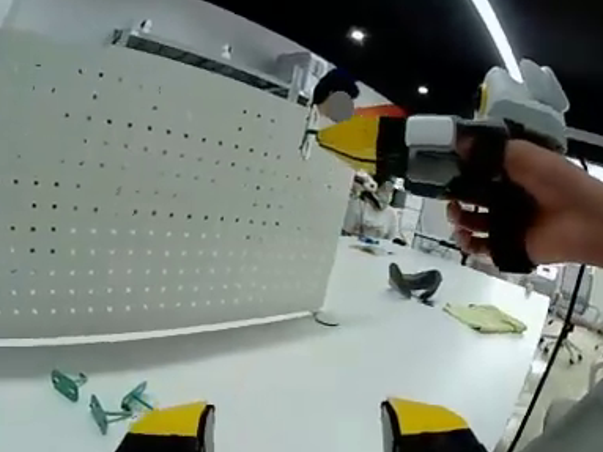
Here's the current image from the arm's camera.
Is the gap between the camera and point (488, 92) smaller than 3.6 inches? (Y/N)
N

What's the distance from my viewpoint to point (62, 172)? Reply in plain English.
11.7 inches from the camera.

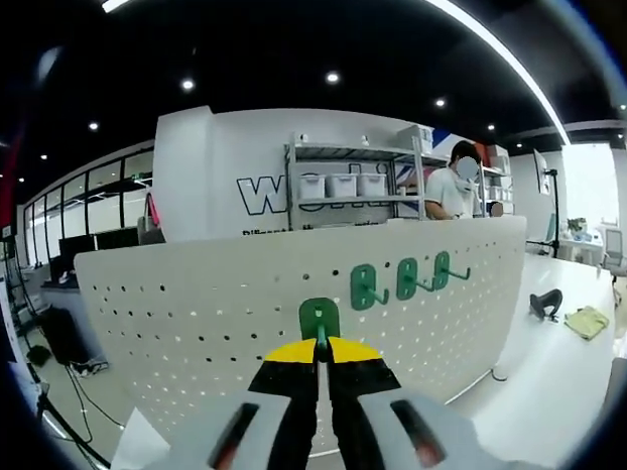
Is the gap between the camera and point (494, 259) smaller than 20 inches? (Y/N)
Y

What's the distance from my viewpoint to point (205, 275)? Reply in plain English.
6.2 inches from the camera.

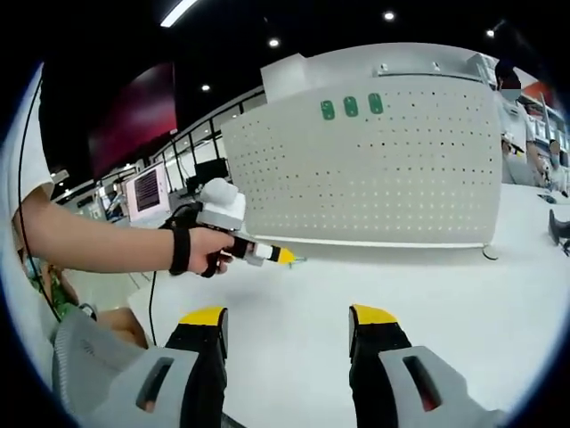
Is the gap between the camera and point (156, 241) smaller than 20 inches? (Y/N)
Y

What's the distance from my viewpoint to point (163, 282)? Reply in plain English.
16.8 inches from the camera.

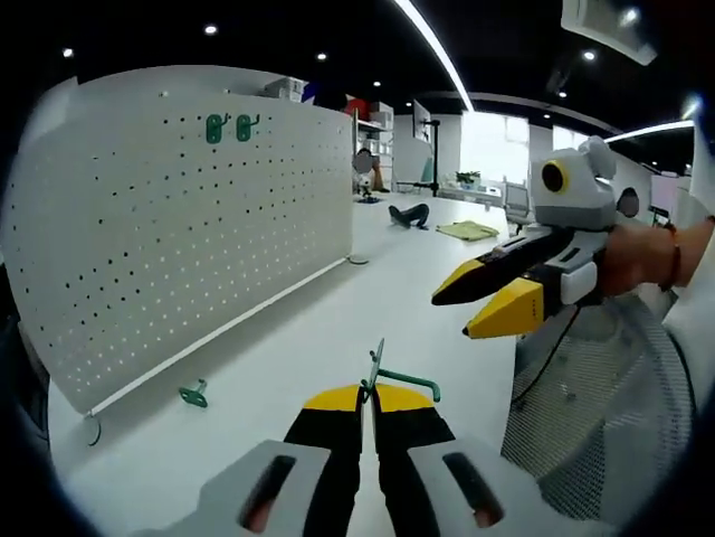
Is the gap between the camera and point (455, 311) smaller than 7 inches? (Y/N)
N

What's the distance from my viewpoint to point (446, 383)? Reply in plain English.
10.2 inches from the camera.

